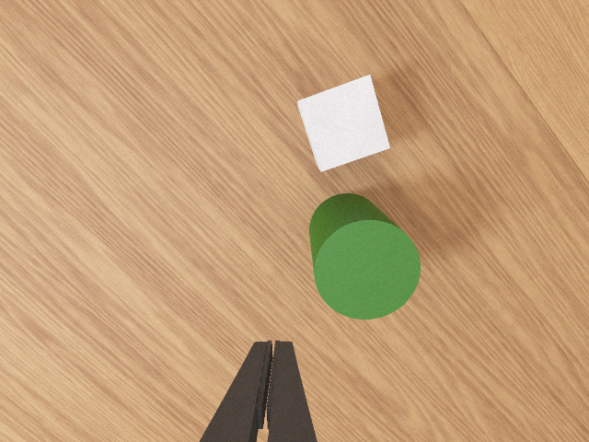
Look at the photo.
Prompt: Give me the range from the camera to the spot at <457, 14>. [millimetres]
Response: 228

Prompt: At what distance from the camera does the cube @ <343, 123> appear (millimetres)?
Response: 204

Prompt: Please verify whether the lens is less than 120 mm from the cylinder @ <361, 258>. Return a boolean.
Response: false

